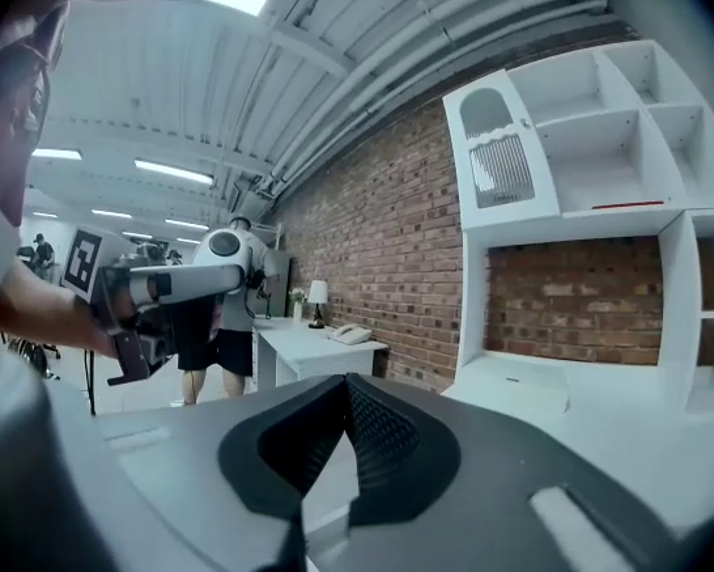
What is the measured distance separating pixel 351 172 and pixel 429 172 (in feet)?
2.913

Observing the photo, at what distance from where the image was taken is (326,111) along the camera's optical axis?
4.386 ft

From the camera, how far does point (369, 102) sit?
4.183 ft

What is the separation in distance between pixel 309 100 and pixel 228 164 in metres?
1.545

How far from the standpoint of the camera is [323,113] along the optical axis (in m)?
1.354

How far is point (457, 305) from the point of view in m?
0.914

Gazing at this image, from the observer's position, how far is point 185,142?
1774mm

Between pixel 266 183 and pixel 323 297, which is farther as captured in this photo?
pixel 266 183

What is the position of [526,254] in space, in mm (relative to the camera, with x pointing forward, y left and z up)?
(682, -711, 126)

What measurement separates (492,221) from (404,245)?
675 mm

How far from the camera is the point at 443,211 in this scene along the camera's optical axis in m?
0.999

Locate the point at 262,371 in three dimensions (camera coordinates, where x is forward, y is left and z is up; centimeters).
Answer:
(146.5, 77.7, -70.8)

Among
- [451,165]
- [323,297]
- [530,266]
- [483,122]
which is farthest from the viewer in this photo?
[323,297]

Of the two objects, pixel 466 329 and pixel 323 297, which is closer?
pixel 466 329

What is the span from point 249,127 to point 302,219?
4.577ft

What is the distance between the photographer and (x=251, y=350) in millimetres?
1247

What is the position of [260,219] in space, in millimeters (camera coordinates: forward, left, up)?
(4113, 2205, 1532)

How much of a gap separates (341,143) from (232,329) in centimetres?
203.8

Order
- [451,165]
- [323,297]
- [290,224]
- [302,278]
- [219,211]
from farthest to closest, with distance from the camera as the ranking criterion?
1. [219,211]
2. [290,224]
3. [302,278]
4. [323,297]
5. [451,165]

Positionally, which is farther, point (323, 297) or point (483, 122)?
point (323, 297)

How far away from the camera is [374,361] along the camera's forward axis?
4.226ft

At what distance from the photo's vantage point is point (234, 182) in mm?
2837

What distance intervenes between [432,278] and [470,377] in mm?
598
